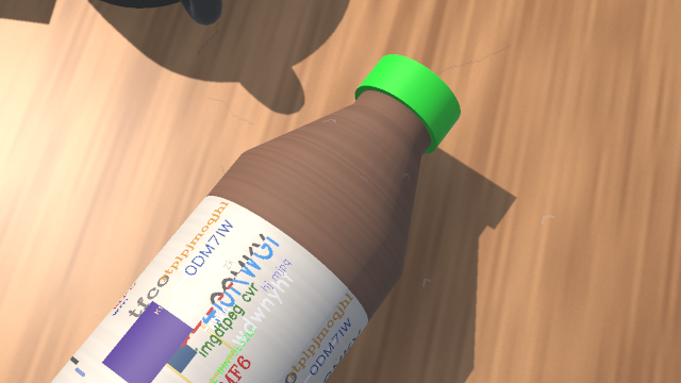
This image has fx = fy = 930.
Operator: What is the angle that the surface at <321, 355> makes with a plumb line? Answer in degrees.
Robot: 25°
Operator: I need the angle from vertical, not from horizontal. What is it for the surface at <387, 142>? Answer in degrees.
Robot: 58°
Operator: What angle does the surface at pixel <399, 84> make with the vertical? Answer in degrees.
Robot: 82°
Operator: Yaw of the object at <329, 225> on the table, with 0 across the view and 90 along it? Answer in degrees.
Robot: 54°
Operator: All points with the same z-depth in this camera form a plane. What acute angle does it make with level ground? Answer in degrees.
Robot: 22°
